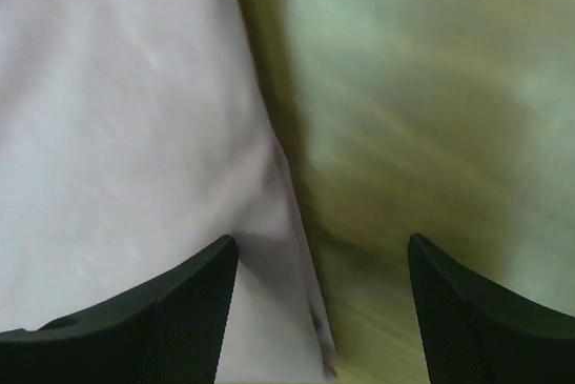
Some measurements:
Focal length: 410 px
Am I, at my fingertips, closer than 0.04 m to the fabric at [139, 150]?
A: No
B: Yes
A
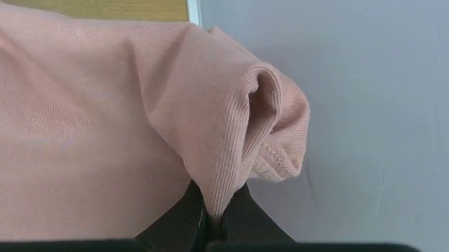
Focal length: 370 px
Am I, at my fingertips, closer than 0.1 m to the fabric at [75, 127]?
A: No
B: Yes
B
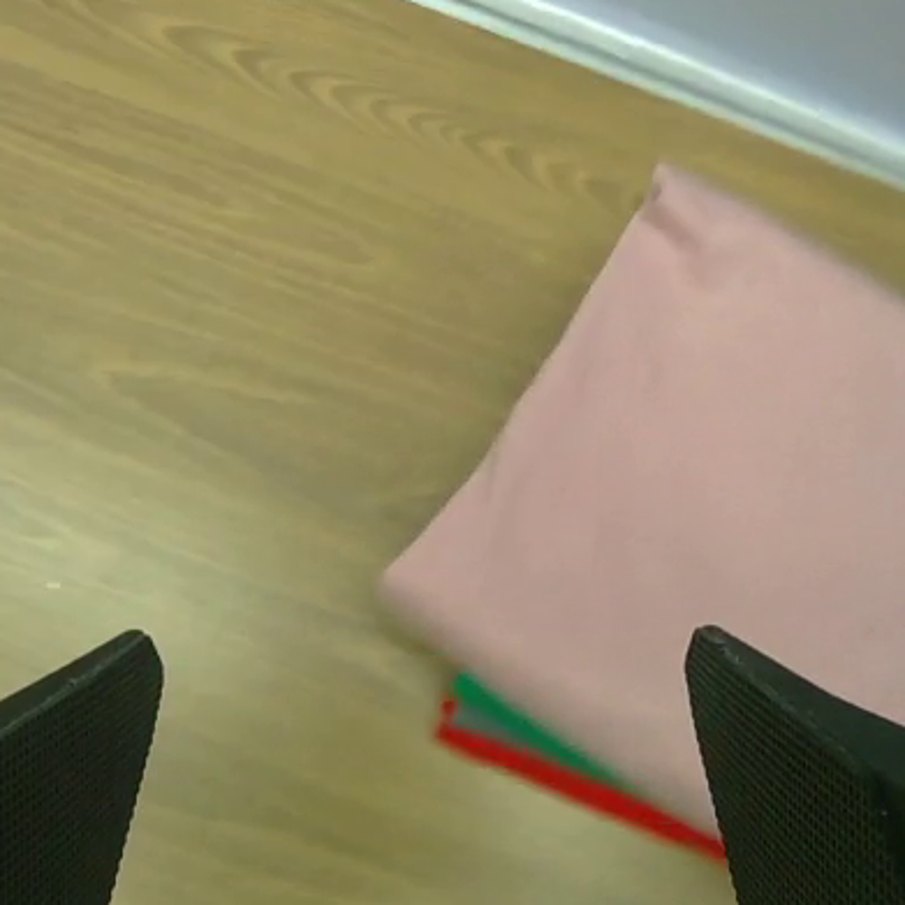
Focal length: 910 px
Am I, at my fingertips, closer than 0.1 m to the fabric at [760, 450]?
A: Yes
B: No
B
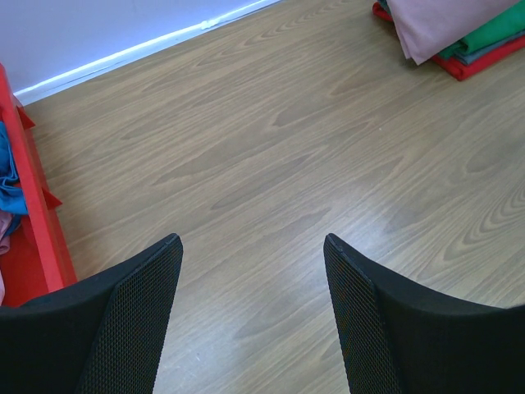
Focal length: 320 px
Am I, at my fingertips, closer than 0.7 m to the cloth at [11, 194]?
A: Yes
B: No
A
